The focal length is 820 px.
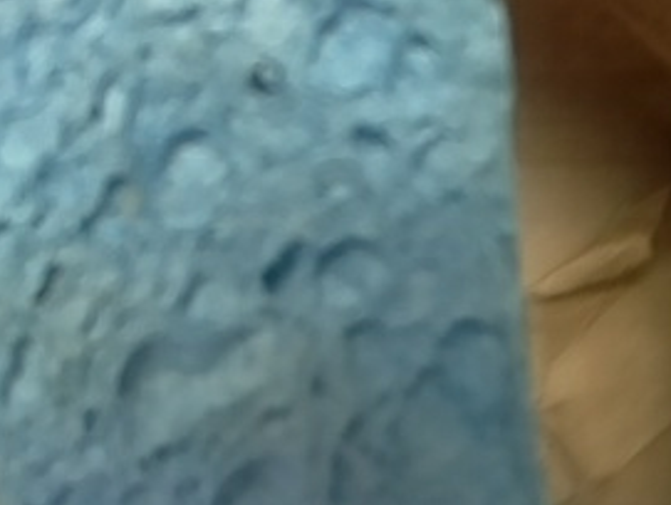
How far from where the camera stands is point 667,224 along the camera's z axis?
0.606 ft

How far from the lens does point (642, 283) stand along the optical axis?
0.184 m

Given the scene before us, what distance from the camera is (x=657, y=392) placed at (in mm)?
179

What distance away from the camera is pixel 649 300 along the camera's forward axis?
0.600 ft

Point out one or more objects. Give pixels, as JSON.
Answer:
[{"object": "blue sponge", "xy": [233, 362]}]

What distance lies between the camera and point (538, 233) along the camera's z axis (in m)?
0.187

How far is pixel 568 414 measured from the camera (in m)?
0.181
